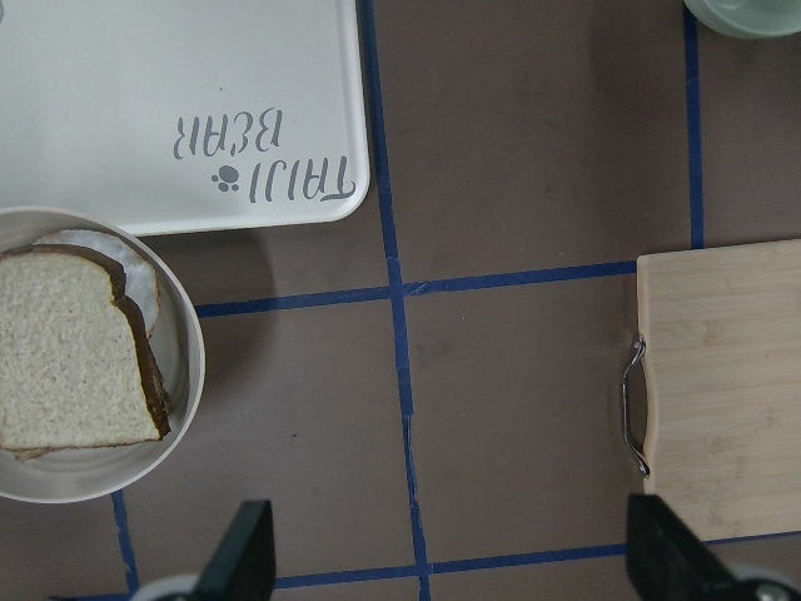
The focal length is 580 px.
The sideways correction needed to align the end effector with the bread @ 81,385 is 21.8 cm left.
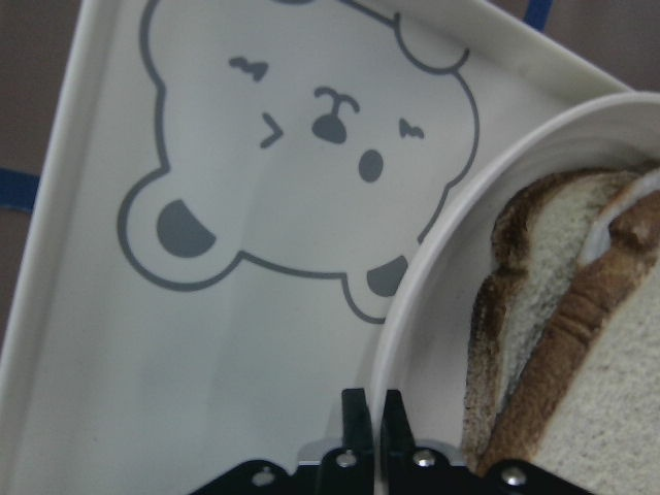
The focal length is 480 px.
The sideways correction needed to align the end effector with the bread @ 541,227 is 5.2 cm right.
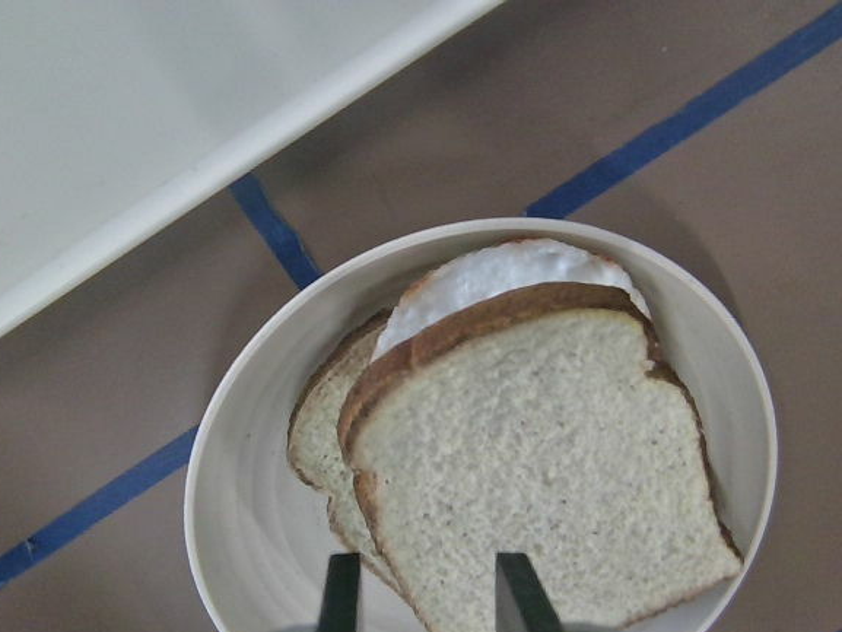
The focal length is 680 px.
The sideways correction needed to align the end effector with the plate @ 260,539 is 5.3 cm left.
